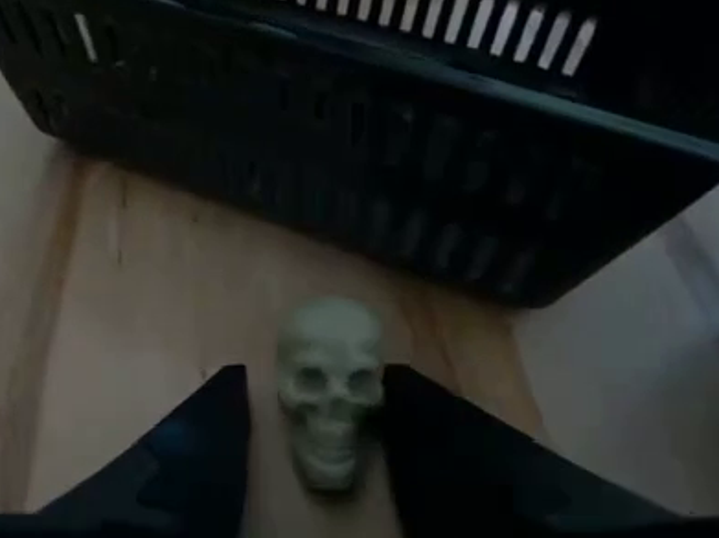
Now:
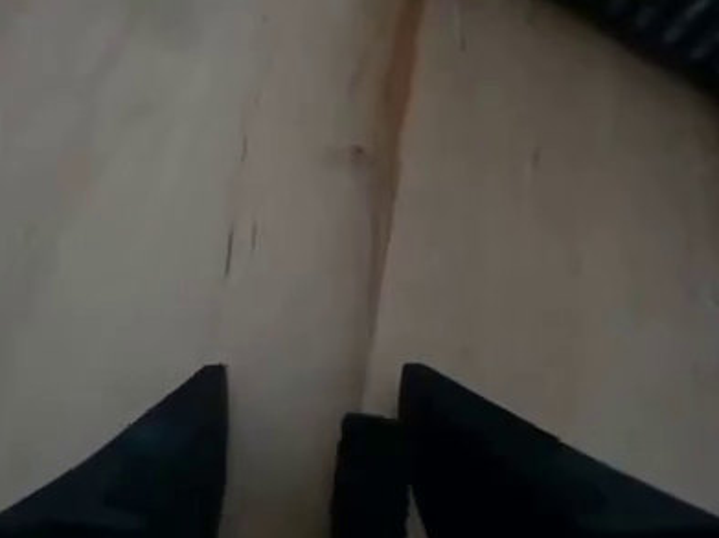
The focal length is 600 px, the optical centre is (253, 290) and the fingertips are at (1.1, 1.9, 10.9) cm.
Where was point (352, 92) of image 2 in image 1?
out of view
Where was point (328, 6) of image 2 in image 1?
out of view
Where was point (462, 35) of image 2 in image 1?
[119, 249]
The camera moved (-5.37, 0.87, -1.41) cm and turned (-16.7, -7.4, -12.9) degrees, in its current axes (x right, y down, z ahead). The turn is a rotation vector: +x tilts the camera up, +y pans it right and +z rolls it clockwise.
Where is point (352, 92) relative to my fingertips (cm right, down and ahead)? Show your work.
In image 1: out of view, so can't triangulate
Depth ≈ 13.0 cm
Right of the camera = (x − centre x) × depth ÷ focal length = (352 − 253) × 13.0 ÷ 600 = 2.1 cm
Down from the camera = (y − centre y) × depth ÷ focal length = (92 − 290) × 13.0 ÷ 600 = -4.3 cm
Offset = (right, down, depth) − fingertips = (2.1, -4.3, 13.0) − (1.1, 1.9, 10.9) = (1.0, -6.2, 2.1) cm
Between the fingers? no
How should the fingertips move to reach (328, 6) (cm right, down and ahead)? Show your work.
In image 1: out of view, so can't triangulate
Depth ≈ 13.8 cm
Right of the camera = (x − centre x) × depth ÷ focal length = (328 − 253) × 13.8 ÷ 600 = 1.7 cm
Down from the camera = (y − centre y) × depth ÷ focal length = (6 − 290) × 13.8 ÷ 600 = -6.5 cm
Offset = (right, down, depth) − fingertips = (1.7, -6.5, 13.8) − (1.1, 1.9, 10.9) = (0.6, -8.4, 2.9) cm
Between the fingers? no
